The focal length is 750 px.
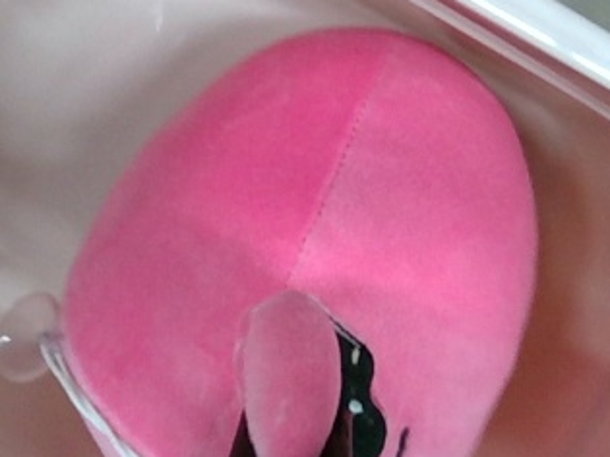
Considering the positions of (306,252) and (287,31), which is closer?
(306,252)

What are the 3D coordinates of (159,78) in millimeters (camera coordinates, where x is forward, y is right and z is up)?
(317, -61, 64)

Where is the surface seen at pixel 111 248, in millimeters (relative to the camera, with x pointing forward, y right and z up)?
(222, -56, -6)

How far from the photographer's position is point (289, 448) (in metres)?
0.138

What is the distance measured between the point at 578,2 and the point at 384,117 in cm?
15.8

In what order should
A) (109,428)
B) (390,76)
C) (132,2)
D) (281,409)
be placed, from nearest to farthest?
1. (281,409)
2. (109,428)
3. (390,76)
4. (132,2)

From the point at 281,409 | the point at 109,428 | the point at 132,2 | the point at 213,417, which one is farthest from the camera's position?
the point at 132,2

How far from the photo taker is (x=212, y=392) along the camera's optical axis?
18.1 centimetres

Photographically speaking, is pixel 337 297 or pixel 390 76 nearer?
pixel 337 297

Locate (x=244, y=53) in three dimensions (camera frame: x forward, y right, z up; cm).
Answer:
(31.5, -2.5, 7.4)

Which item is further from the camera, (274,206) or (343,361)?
(274,206)

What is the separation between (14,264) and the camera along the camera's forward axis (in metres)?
0.340

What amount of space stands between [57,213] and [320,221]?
17.1 cm

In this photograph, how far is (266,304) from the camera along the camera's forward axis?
16.5 centimetres

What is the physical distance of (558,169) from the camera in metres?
0.327

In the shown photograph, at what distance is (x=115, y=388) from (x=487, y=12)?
133mm

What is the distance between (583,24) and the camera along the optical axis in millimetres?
179

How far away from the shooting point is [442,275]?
20.6 cm

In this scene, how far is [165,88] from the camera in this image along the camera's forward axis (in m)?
0.319

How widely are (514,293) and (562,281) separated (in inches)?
4.83

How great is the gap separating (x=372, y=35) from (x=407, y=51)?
0.016 m

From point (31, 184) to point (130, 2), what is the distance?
0.090 m

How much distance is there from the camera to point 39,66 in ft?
1.016
